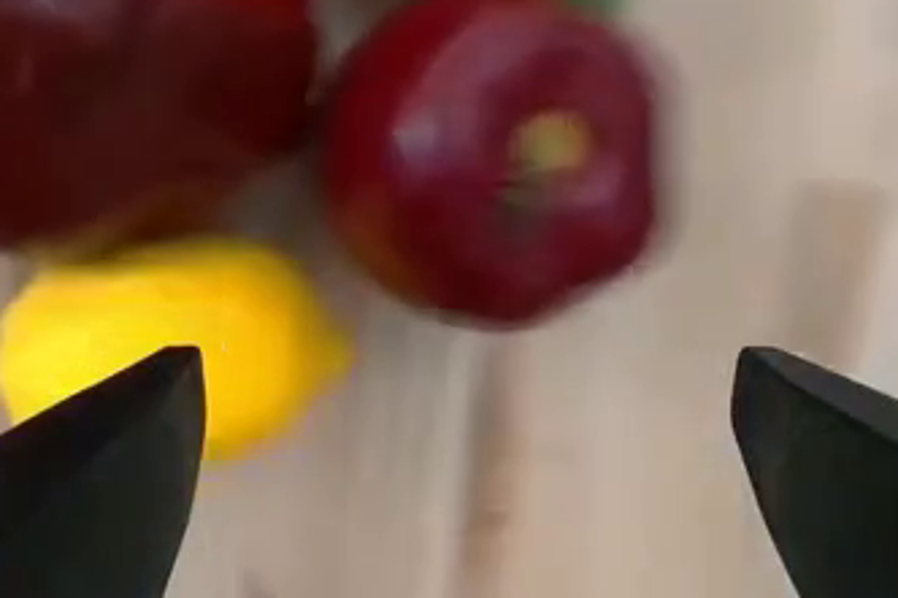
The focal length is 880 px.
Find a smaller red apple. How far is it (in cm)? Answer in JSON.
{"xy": [493, 152], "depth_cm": 14.9}
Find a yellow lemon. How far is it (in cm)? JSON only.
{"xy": [120, 307], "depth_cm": 15.8}
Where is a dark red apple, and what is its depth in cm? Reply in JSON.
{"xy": [58, 31], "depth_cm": 13.2}
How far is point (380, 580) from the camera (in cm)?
22.9
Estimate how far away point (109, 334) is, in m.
0.157
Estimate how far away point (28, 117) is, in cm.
13.5
